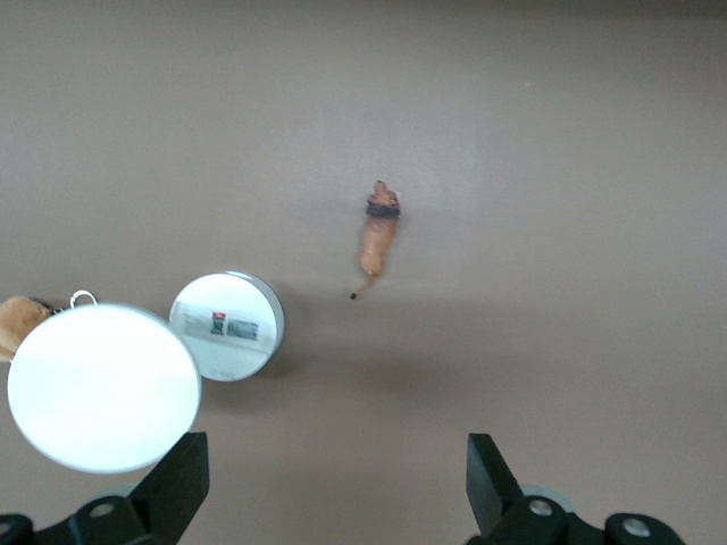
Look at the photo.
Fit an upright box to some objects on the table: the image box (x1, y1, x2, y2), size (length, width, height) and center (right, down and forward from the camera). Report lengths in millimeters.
- brown toy animal: [351, 181, 400, 300], [123, 32, 57], [12, -29, 464] mm

